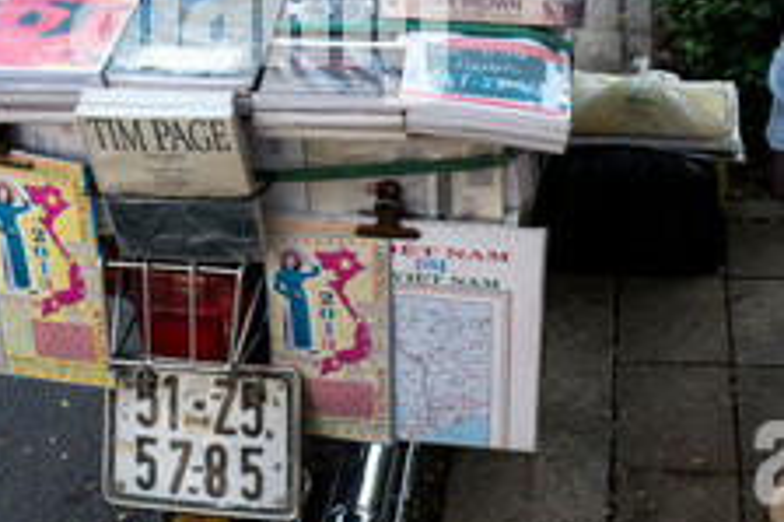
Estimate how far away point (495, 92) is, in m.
2.39
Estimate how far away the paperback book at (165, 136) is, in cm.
238.5
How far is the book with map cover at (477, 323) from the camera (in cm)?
256.4
